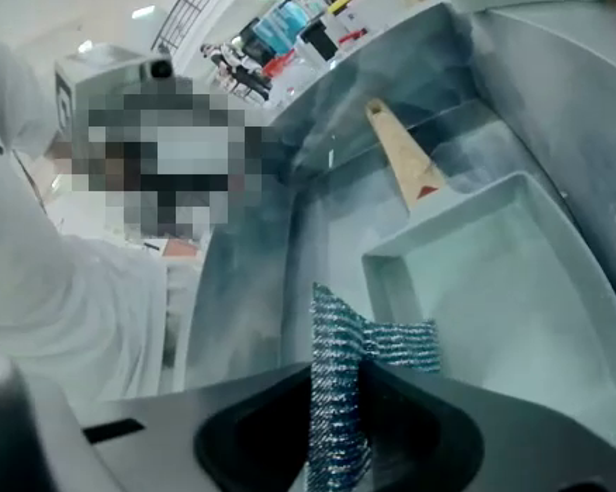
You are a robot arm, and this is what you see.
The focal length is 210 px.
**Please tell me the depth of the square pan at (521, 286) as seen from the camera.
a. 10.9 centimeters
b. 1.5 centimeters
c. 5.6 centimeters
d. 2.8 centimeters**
a.

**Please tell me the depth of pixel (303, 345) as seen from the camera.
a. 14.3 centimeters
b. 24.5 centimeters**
b.

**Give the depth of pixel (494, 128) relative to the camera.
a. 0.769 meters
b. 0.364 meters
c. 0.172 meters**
c.

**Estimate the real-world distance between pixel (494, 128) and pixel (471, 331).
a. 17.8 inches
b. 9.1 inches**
b.

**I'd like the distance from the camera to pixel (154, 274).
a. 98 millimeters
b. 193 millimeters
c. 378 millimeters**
c.

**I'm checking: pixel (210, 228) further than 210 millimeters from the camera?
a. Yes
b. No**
a.

